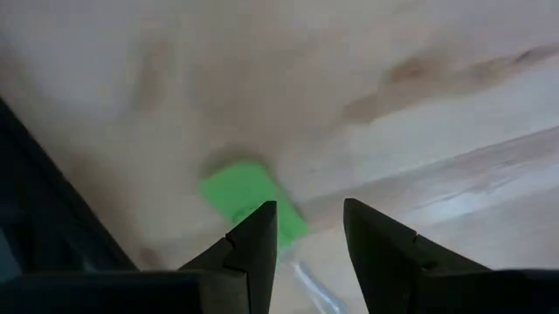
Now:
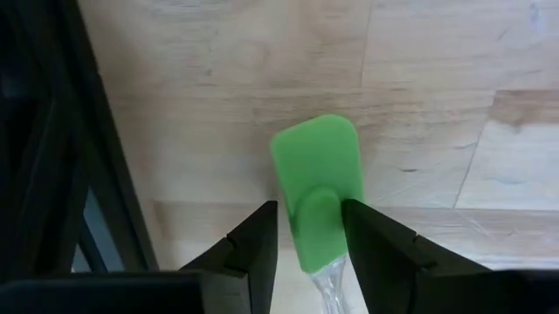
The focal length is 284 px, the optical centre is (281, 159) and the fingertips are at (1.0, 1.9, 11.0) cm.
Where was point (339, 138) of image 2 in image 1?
[251, 174]
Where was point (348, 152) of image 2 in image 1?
[261, 181]
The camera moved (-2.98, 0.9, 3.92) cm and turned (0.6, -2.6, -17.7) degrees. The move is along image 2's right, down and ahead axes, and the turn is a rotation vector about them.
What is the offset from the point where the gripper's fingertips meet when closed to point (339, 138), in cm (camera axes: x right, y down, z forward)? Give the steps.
Match in image 1: (251, 174)
Lens distortion: small
Corrected for the turn = (251, 174) rotated by (-0.6, 2.6, 17.7) degrees = (260, 169)
Disparity in x = 260 - 339 = -79 px
Pixels from centre = 260 - 281 = -21 px
Depth = (focal length * move right - pixels from centre * move ahead) / disparity = (284 * (-2.98) - (-21) * 3.92) / (-79) = (-846.32 - (-82.32)) / (-79) = -764 / (-79) = 9.7 cm
Right of the camera = (x - centre x) * depth / focal length = (339 - 281) * 9.7 / 284 = 2.0 cm
Down from the camera = (y - centre y) * depth / focal length = (138 - 159) * 9.7 / 284 = -0.7 cm
Offset = (right, down, depth) - fingertips = (2.0, -0.7, 9.7) - (1.0, 1.9, 11.0) = (1.0, -2.6, -1.3) cm
Would the fingertips close on that exact spot? no
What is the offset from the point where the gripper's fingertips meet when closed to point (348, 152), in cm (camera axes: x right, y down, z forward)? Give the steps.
Match in image 1: (261, 181)
Lens distortion: small
Corrected for the turn = (261, 181) rotated by (-0.6, 2.6, 17.7) degrees = (268, 179)
Disparity in x = 268 - 348 = -80 px
Pixels from centre = 268 - 281 = -13 px
Depth = (focal length * move right - pixels from centre * move ahead) / disparity = (284 * (-2.98) - (-13) * 3.92) / (-80) = (-846.32 - (-50.96)) / (-80) = -795.36 / (-80) = 9.9 cm
Right of the camera = (x - centre x) * depth / focal length = (348 - 281) * 9.9 / 284 = 2.3 cm
Down from the camera = (y - centre y) * depth / focal length = (152 - 159) * 9.9 / 284 = -0.2 cm
Offset = (right, down, depth) - fingertips = (2.3, -0.2, 9.9) - (1.0, 1.9, 11.0) = (1.3, -2.1, -1.1) cm
Would the fingertips close on that exact spot? no
